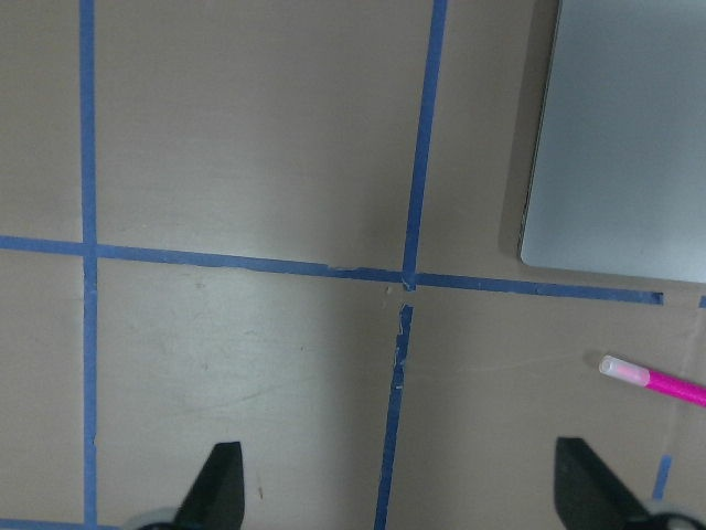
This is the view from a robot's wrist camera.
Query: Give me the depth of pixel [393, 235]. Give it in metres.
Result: 0.390 m
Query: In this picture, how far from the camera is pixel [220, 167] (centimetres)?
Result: 37.4 cm
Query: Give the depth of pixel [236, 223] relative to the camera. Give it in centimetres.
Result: 38.2 cm
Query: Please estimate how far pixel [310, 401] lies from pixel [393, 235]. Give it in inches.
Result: 5.9 in
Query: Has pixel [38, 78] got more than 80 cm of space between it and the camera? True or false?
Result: false
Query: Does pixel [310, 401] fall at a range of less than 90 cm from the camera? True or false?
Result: true
